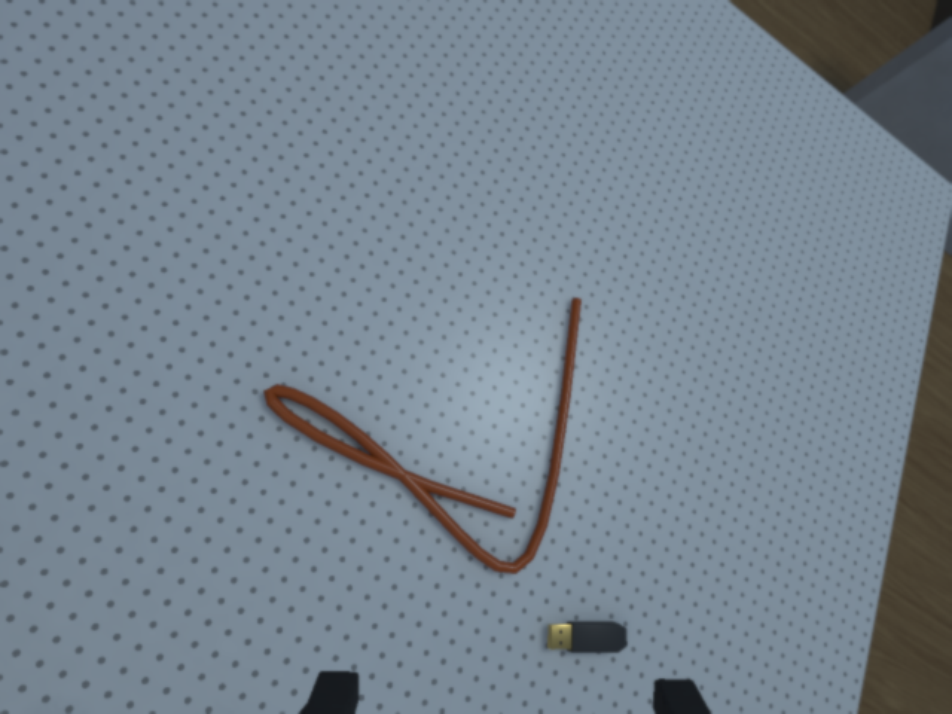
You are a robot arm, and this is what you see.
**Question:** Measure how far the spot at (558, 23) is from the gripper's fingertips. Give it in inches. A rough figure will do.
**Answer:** About 17 in.

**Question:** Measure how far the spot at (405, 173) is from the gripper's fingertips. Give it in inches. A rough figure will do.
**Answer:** About 12 in.

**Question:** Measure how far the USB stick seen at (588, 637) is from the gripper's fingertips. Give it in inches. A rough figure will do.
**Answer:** About 8 in.

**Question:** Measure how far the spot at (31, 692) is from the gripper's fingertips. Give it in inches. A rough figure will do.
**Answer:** About 9 in.

